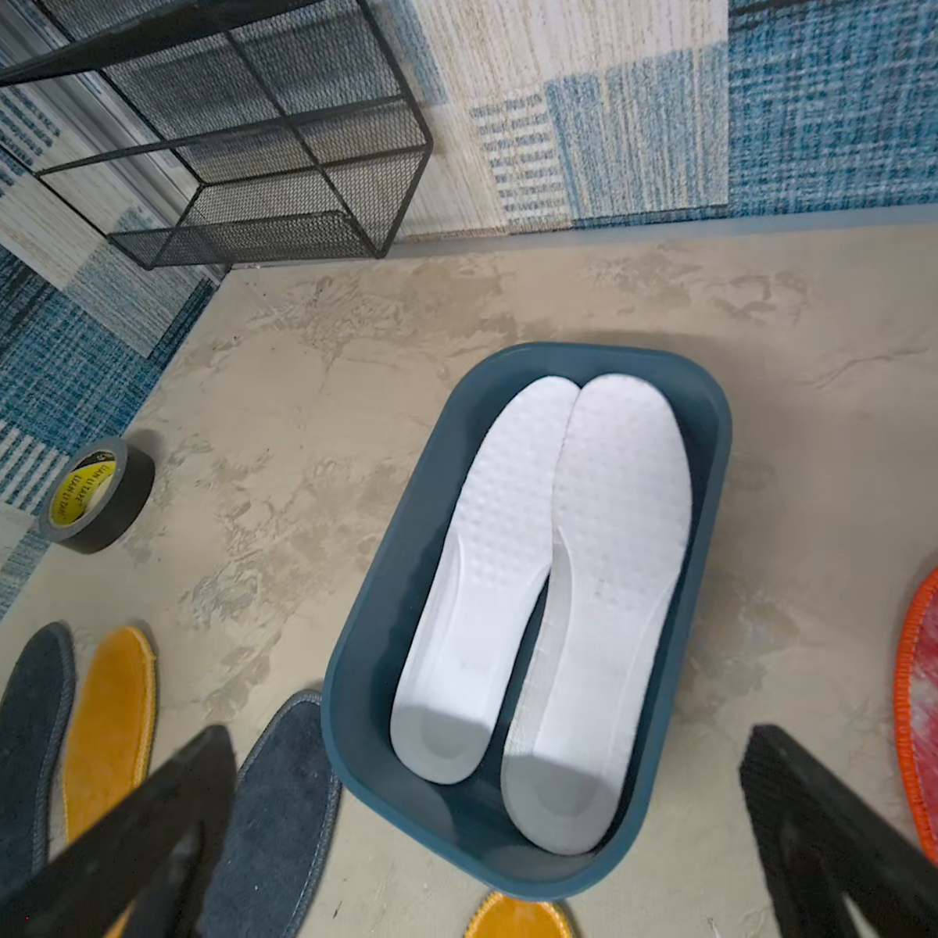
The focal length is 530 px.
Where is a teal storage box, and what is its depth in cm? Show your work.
Location: (456, 818)
Edge pixels: (455, 864), (585, 345)
Span in the image = √((585 - 455)² + (864 - 345)²) = 535 px
True span ≈ 25.3 cm
Distance from the camera = focal length × true span / span in the image = 530 × 25.3 / 535 = 25.1 cm
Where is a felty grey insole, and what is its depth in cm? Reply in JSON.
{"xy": [284, 812], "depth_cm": 31.0}
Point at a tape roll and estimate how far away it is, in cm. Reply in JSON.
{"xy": [96, 496], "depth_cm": 51.0}
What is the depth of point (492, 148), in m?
0.460
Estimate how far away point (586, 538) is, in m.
0.305
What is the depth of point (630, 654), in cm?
27.4
